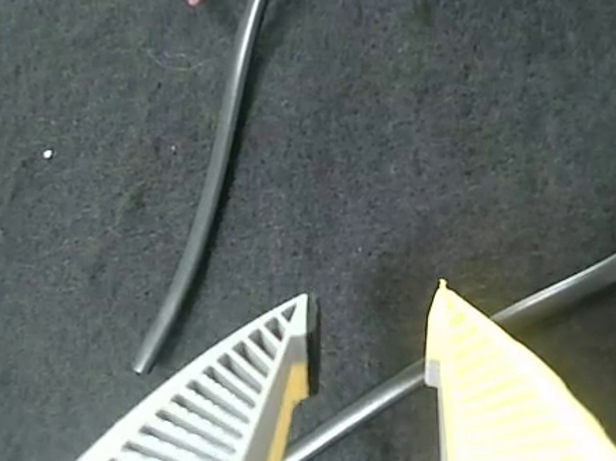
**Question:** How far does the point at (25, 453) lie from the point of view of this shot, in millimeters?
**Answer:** About 169 millimeters.

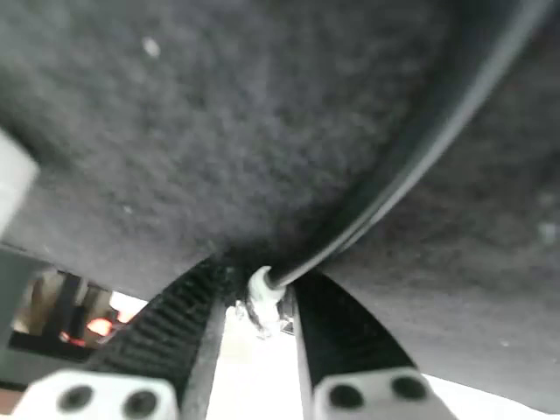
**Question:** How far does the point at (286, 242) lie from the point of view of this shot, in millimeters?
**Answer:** About 99 millimeters.

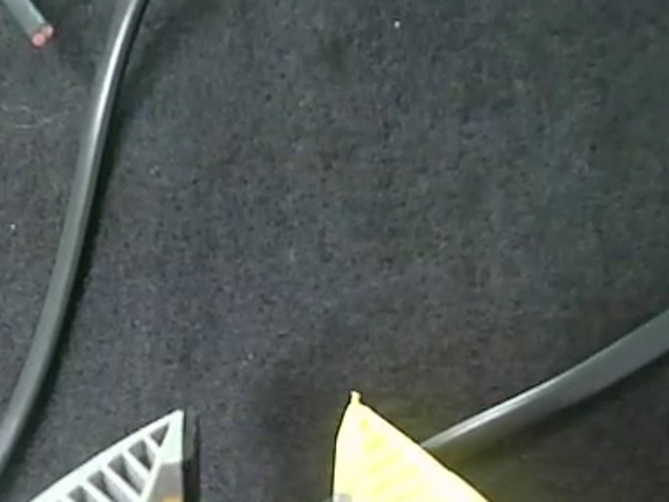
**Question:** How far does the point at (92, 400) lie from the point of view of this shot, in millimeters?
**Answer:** About 140 millimeters.

